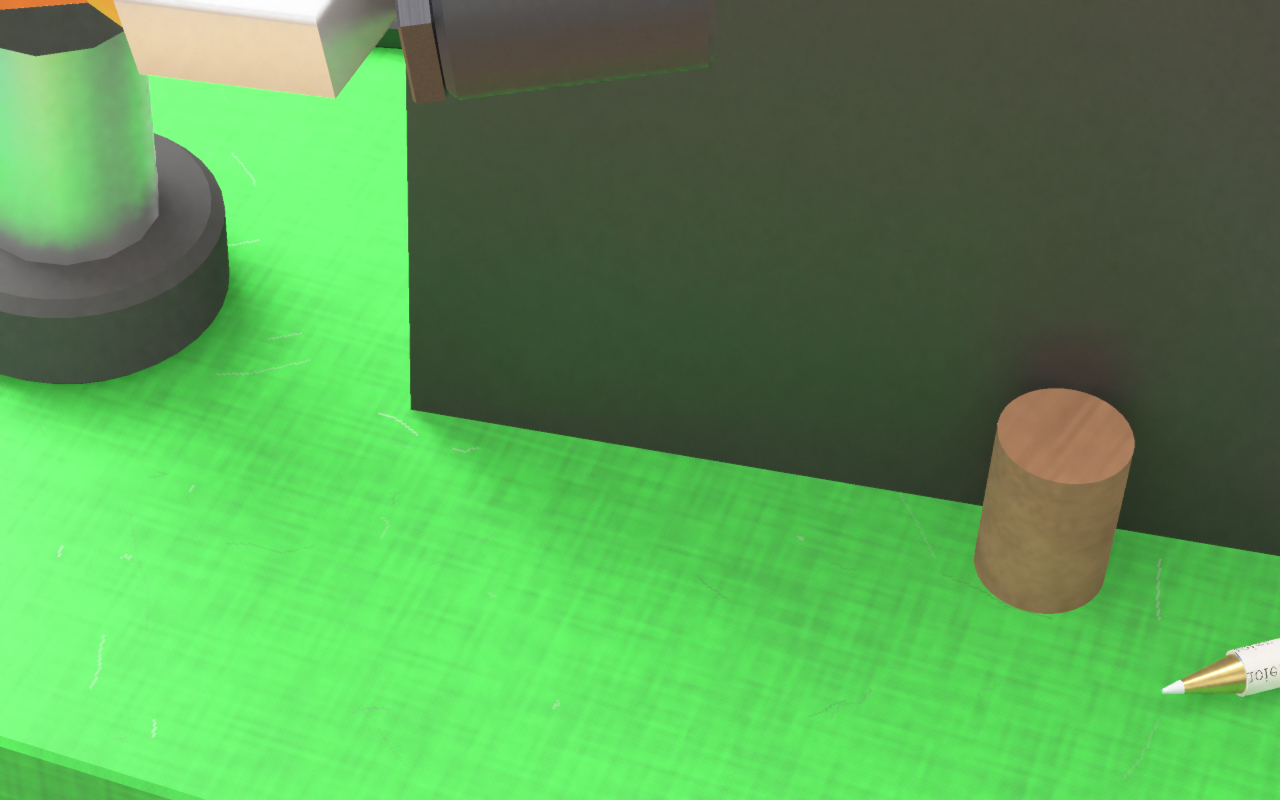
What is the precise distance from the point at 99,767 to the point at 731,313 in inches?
8.66

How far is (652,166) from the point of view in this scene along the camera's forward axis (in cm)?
80.6

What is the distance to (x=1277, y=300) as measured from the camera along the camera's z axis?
795 mm

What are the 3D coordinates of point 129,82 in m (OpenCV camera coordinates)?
(-0.150, -0.093, 0.850)

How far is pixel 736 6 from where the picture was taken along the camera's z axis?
2.506ft

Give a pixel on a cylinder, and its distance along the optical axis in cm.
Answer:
(1052, 500), 80.8 cm

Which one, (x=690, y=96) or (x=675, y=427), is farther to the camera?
(x=675, y=427)

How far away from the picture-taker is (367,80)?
1.008 metres

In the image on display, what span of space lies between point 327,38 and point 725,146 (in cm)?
33.2

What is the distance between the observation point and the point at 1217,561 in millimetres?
858

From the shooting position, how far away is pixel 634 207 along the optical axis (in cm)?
81.7

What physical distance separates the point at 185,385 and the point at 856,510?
0.210 meters

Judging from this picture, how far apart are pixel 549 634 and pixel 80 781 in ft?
0.450

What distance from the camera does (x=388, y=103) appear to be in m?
1.000

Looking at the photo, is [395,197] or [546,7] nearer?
[546,7]

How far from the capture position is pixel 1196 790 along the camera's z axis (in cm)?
79.4

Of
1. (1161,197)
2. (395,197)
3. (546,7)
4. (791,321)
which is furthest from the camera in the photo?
(395,197)

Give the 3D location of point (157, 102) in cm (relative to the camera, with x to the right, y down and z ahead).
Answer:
(-16.6, -10.2, 99.4)
